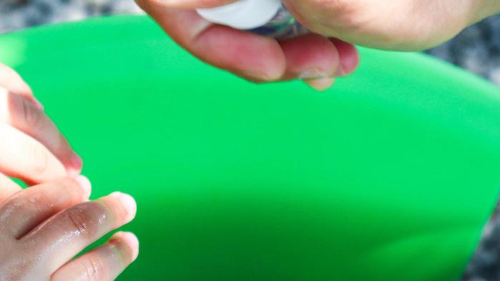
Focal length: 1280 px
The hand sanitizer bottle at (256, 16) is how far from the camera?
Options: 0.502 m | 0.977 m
0.502 m
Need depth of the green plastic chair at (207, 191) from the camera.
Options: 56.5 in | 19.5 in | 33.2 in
19.5 in
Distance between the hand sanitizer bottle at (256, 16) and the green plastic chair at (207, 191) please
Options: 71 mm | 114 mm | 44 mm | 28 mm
71 mm
